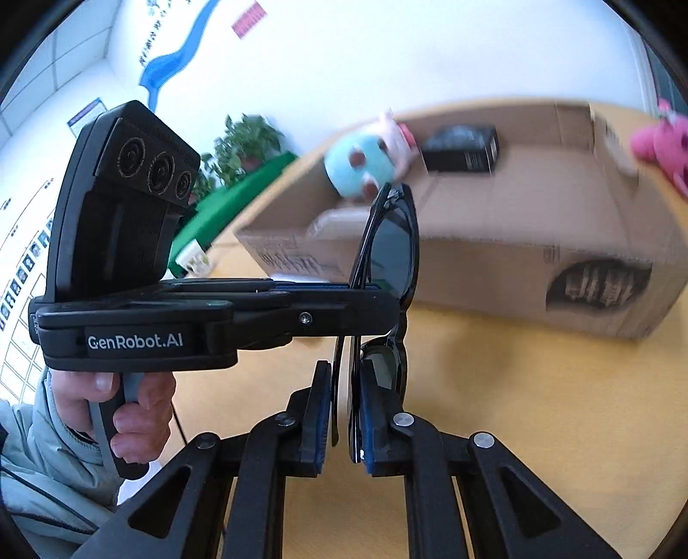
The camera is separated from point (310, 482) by 6.4 inches.
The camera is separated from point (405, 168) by 14.5 inches.
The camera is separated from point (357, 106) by 34.4 inches.
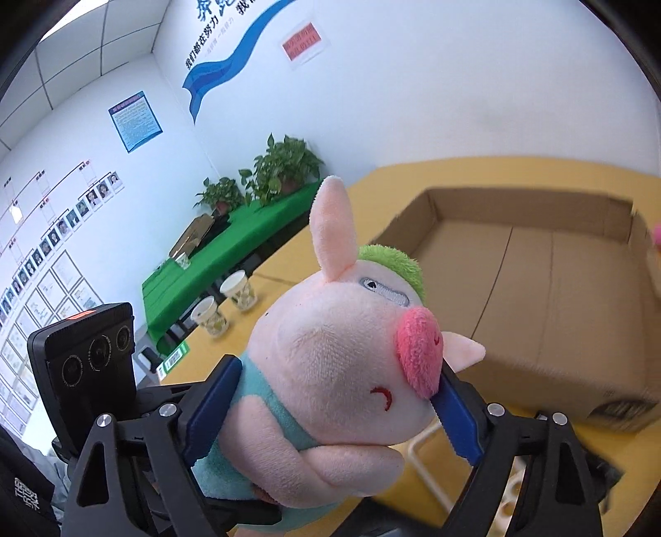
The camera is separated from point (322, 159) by 49.9 inches.
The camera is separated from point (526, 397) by 6.8 inches.
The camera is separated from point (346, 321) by 3.5 inches.
